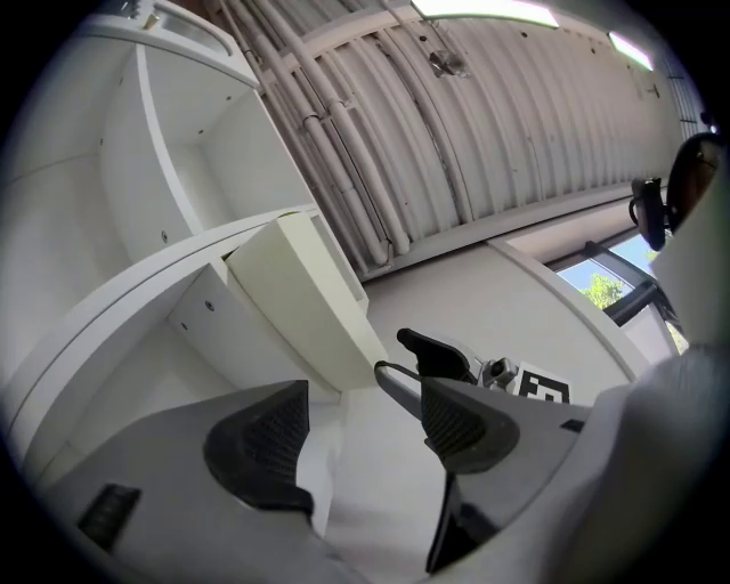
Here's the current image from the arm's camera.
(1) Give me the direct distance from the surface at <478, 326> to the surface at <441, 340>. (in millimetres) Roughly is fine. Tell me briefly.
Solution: It comes to 602 millimeters.
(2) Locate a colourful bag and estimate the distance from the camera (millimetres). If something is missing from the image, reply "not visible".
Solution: not visible
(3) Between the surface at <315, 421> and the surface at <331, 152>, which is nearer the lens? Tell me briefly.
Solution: The nearer one is the surface at <315, 421>.
